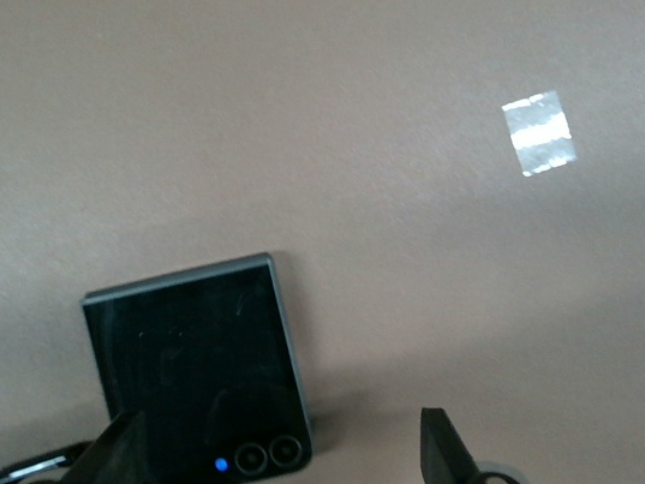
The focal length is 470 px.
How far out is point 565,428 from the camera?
19.3 cm

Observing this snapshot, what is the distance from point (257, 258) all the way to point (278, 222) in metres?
0.02

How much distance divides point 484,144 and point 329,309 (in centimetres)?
9.2

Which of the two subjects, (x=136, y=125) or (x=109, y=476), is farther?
(x=136, y=125)

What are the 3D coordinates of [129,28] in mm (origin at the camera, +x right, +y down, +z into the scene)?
(-76, -84, 180)

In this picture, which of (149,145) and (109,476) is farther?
(149,145)

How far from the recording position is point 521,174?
191mm

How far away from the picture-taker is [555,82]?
0.19m

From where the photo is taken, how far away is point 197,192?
0.602ft

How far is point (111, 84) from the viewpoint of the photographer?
180 millimetres

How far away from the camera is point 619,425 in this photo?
19.4cm

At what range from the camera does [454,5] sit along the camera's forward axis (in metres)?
0.19

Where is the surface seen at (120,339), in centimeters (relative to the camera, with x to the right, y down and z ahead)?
(-7.5, 3.6, 17.0)

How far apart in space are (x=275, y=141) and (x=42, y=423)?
145 millimetres

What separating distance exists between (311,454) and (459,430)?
0.204ft

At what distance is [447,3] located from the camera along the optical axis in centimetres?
18.7
